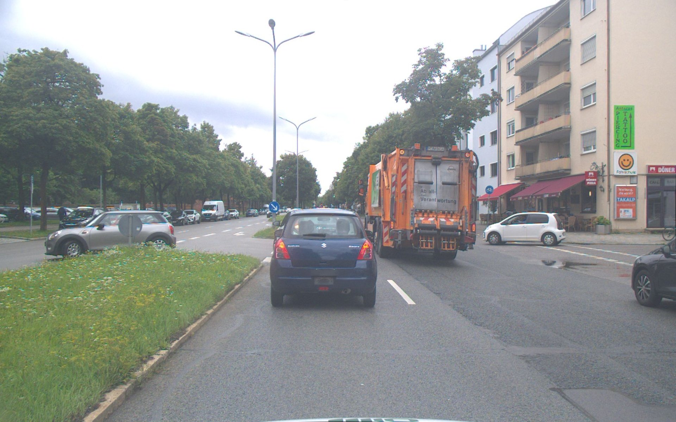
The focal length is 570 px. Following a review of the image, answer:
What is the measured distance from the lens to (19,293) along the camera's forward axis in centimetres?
836

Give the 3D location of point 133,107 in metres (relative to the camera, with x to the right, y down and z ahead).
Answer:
(-16.83, -7.63, 45.60)

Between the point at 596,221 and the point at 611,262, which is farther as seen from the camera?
the point at 596,221

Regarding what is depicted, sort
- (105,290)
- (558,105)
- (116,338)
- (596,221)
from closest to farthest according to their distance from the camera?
(116,338) → (105,290) → (596,221) → (558,105)

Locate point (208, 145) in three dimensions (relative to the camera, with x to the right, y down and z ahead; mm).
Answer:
(-17776, -7786, 74931)

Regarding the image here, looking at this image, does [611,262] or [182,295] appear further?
[611,262]

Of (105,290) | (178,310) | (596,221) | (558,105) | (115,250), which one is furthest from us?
(558,105)

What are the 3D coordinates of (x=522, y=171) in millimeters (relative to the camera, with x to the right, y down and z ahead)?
(14265, -2758, 45276)

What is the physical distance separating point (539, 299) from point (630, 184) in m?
25.9

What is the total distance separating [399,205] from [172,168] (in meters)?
43.3

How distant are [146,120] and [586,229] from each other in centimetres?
3896

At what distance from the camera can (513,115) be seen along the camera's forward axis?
159 ft

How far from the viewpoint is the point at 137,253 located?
1480 cm

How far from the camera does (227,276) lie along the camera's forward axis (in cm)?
1029

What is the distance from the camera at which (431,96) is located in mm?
36964

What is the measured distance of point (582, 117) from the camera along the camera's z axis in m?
36.2

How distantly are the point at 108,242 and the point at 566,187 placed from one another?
26.6m

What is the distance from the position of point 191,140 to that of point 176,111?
346 cm

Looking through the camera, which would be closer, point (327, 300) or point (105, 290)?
point (105, 290)

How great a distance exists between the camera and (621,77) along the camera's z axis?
32556 millimetres

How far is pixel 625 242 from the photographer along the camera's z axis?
27.1 metres

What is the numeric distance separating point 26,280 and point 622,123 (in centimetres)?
3177

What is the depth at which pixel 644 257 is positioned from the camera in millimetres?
9729
